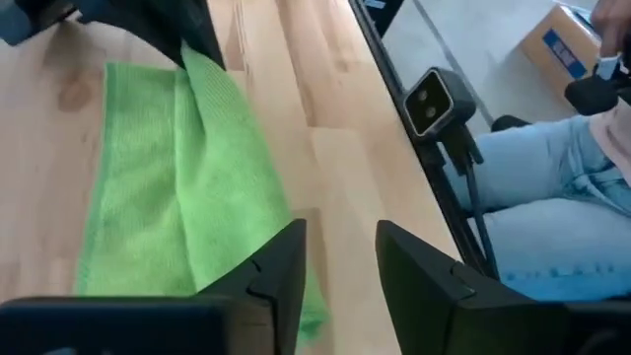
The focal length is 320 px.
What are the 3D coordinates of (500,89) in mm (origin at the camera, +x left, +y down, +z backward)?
(-1004, -502, -1746)

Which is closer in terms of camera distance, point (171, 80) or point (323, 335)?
point (323, 335)

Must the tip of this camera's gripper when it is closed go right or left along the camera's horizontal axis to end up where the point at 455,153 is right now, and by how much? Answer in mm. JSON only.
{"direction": "right", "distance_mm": 99}

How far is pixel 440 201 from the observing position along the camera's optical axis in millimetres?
251

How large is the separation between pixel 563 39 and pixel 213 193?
2.465m

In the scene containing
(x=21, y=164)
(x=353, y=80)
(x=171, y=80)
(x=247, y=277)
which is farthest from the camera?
(x=353, y=80)

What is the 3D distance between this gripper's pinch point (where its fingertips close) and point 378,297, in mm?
100

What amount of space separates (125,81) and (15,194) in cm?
9.5

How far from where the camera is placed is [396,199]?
0.776ft

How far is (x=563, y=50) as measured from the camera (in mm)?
1905

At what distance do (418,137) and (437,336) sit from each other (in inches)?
8.61

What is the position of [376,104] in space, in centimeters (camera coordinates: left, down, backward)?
(-5.2, -6.9, -28.7)

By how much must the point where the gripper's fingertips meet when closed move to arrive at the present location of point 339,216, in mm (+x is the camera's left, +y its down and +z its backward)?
(-4, 5, -103)

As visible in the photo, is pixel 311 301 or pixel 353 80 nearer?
pixel 311 301

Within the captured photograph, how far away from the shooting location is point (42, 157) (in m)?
0.170

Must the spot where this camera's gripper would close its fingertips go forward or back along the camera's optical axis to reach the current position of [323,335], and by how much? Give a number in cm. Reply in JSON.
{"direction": "forward", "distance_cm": 6.1}

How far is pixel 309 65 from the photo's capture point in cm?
28.5

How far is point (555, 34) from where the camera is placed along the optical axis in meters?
1.953

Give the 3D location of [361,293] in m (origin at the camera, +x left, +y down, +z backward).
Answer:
(-0.026, 0.067, -0.190)

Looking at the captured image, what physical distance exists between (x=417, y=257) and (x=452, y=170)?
0.213 metres

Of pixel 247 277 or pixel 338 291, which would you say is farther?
pixel 338 291

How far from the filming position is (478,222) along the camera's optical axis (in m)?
0.255

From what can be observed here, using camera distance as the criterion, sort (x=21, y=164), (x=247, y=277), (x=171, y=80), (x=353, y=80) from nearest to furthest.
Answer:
1. (x=247, y=277)
2. (x=21, y=164)
3. (x=171, y=80)
4. (x=353, y=80)

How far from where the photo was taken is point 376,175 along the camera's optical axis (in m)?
0.242

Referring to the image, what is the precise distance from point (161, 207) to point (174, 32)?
11.4cm

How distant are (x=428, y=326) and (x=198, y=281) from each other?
0.125m

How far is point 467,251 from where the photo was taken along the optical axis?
233 millimetres
